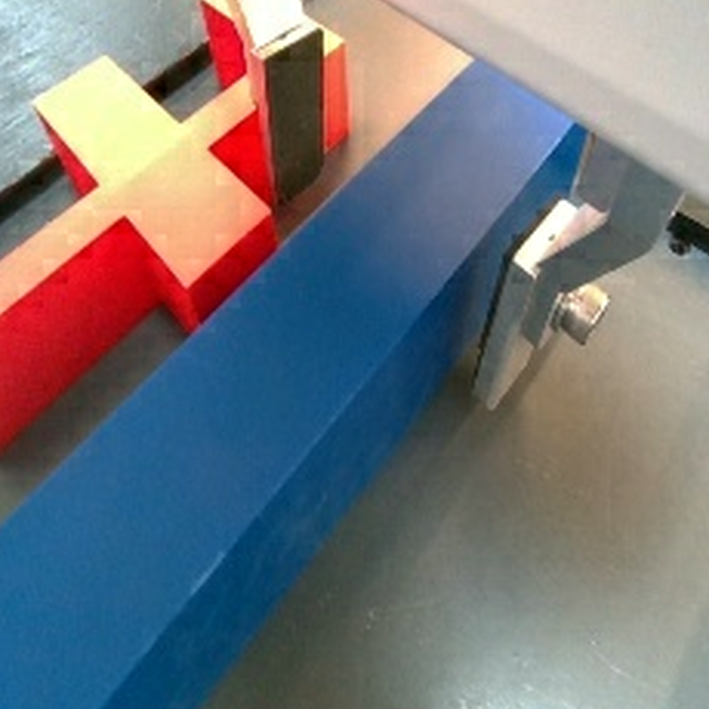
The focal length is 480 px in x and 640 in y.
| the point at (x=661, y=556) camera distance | 4.7 inches. |
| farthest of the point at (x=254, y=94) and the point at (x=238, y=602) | The point at (x=254, y=94). |
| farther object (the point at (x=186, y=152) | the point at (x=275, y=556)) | The point at (x=186, y=152). |
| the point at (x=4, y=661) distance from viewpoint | 3.3 inches. |
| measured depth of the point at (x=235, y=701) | 4.4 inches. |
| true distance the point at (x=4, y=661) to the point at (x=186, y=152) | 4.5 inches. |
